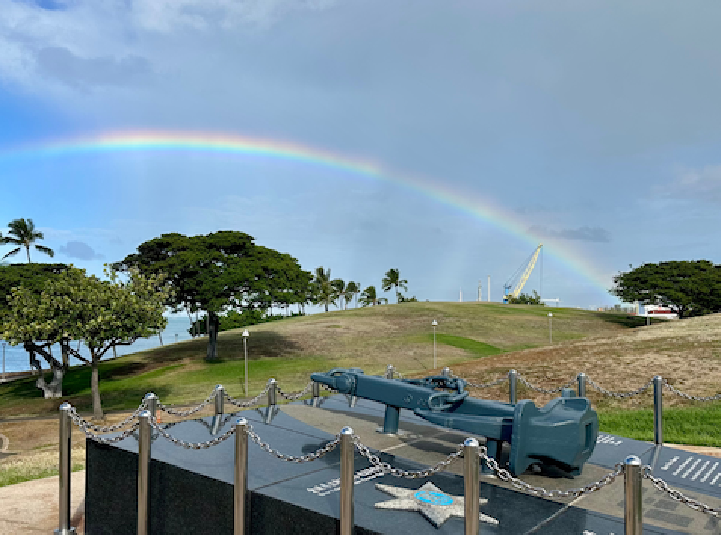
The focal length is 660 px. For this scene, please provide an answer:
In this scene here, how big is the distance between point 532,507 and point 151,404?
4.64 metres

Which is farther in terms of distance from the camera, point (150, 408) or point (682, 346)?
point (682, 346)

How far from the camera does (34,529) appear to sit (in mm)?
7907

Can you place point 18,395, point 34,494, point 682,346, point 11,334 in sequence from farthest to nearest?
point 18,395 → point 11,334 → point 682,346 → point 34,494

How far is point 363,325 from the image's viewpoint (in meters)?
59.1

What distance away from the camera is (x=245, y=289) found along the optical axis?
144 feet

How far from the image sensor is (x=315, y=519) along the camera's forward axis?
19.0ft

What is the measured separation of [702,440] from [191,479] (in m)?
11.8

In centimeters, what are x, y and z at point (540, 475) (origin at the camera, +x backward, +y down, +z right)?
(-722, 231, 199)

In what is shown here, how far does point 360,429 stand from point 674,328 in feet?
114

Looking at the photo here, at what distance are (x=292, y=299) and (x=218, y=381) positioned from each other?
26.4ft

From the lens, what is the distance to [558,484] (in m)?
6.88

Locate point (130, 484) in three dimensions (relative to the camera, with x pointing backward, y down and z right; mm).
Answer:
(-6962, 2369, -2508)

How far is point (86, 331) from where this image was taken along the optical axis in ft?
99.6

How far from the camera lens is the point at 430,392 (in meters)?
7.53

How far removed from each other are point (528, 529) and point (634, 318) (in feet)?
265

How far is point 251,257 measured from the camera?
46.9 m

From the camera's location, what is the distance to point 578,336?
5874cm

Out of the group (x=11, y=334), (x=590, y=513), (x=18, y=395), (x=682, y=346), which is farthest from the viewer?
(x=18, y=395)

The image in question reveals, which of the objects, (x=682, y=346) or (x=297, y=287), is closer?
(x=682, y=346)

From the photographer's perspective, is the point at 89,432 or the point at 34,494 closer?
the point at 89,432

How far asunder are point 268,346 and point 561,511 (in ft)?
147

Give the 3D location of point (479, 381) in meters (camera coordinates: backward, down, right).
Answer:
(-23.78, 4.17, 4.32)
